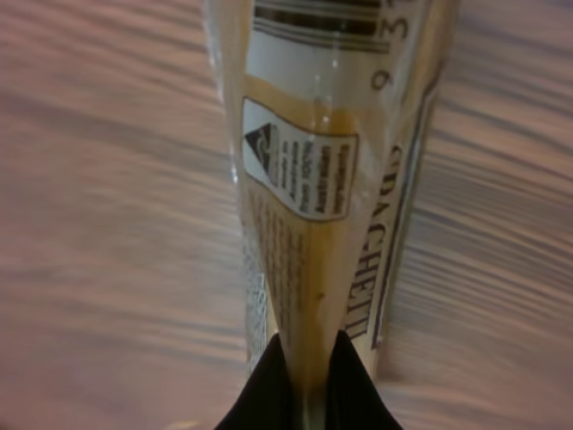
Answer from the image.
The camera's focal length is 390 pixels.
Can you tell me whether the point at (125, 22) or the point at (92, 290) is closer to the camera? Return JSON. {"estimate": "point at (125, 22)"}
Quick check: how far is the point at (125, 22) from the point at (524, 237)? Measure in inches. Return JSON. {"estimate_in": 6.1}
Estimate how far from the lens the point at (183, 337) is. Measure in inches. Return JSON. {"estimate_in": 8.1}
